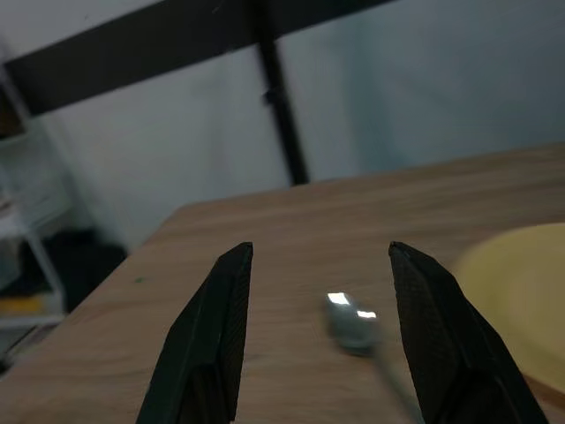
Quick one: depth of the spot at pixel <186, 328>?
72 mm.
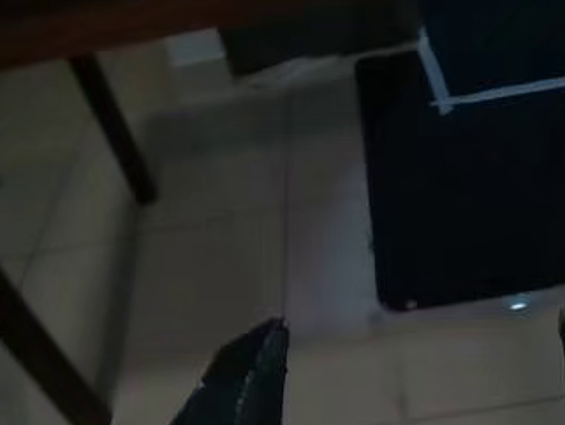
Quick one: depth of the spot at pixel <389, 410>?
1010 mm.
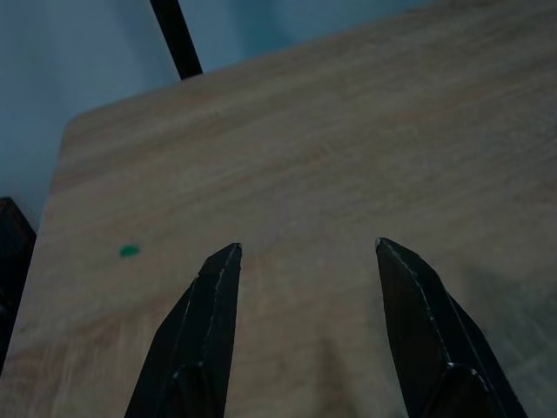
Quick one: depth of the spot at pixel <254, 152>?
292 mm.
